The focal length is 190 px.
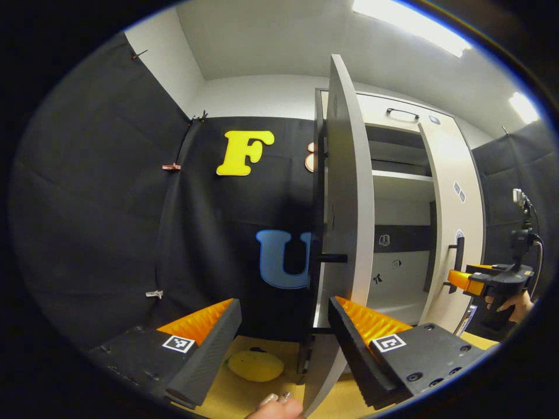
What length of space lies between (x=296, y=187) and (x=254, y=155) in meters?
0.311

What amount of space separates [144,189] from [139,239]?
0.245 metres

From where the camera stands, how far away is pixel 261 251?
0.892 meters

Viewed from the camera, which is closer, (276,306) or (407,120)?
(407,120)

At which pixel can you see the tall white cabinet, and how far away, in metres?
(401, 192), 0.544 metres

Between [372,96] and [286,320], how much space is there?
1.199 metres

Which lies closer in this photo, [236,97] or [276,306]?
[276,306]

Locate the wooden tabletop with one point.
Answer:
(230,396)

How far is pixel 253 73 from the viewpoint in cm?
141.1

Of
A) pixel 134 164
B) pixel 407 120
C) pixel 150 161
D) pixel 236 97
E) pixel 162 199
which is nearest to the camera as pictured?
pixel 407 120

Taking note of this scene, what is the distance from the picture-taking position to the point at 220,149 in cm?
96.7

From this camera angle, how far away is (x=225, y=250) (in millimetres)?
863

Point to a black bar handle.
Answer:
[332, 258]

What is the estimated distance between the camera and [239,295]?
83.2 cm

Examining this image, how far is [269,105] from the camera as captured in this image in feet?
4.033

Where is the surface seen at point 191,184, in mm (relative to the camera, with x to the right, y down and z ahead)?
(-453, -146, 881)

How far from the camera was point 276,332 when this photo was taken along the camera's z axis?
80.9 cm

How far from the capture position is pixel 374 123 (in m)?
0.432

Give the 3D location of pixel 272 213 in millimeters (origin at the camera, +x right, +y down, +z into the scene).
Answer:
(-34, 25, 930)

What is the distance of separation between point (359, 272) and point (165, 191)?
94.0 centimetres

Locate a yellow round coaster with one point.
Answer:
(255,365)
